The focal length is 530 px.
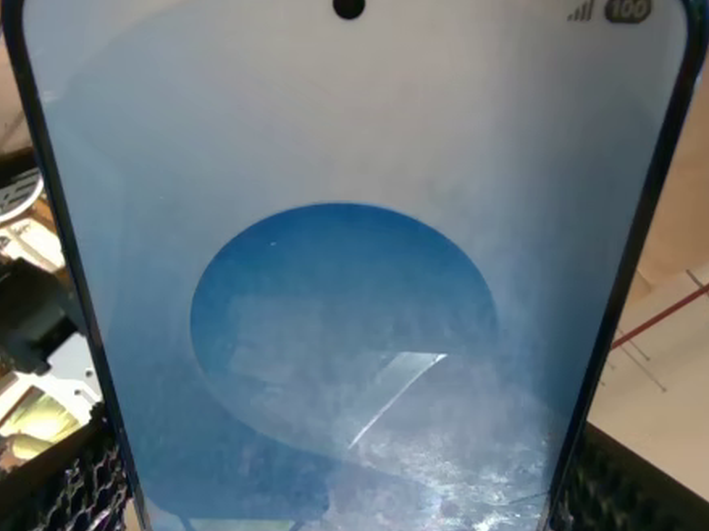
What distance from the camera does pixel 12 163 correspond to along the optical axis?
20.61 inches

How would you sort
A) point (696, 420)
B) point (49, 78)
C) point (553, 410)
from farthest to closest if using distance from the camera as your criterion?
point (696, 420) → point (553, 410) → point (49, 78)

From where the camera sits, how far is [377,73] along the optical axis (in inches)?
2.39

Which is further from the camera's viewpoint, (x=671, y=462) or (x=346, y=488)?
(x=671, y=462)

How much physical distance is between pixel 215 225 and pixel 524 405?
5.4cm

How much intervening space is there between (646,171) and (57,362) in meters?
0.484

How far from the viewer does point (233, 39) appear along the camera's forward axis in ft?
0.196

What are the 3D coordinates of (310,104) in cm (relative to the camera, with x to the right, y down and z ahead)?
(-0.5, -1.9, 6.3)

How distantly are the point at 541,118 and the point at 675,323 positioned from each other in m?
3.781

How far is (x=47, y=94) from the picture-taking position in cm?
6.2

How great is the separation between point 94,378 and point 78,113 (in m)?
0.465

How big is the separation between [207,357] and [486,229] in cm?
4.5

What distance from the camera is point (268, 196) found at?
0.224 ft

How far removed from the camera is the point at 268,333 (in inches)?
3.07

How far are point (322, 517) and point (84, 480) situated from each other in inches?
1.60

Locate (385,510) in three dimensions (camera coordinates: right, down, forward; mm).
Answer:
(5, 43, 93)

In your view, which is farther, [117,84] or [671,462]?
[671,462]

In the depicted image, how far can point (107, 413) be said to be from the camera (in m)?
0.088

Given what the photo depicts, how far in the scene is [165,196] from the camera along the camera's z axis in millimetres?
69

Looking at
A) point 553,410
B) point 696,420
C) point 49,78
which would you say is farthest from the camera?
point 696,420

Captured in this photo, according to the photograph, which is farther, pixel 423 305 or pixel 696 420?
pixel 696 420

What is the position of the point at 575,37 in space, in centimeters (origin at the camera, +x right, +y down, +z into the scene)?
(2.4, -2.5, 5.8)

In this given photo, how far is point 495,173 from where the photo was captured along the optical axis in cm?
6.5
